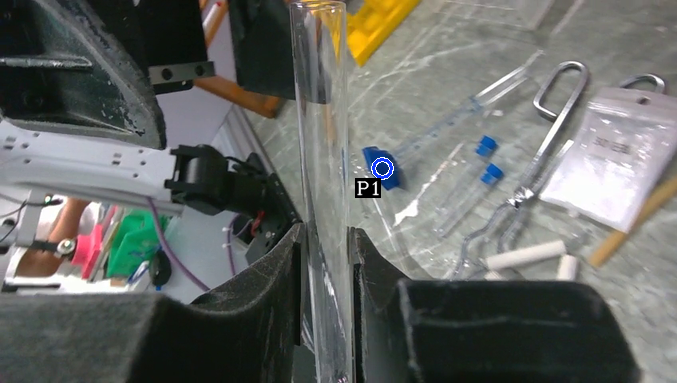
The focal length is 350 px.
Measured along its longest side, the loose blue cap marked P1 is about 6.3 cm.
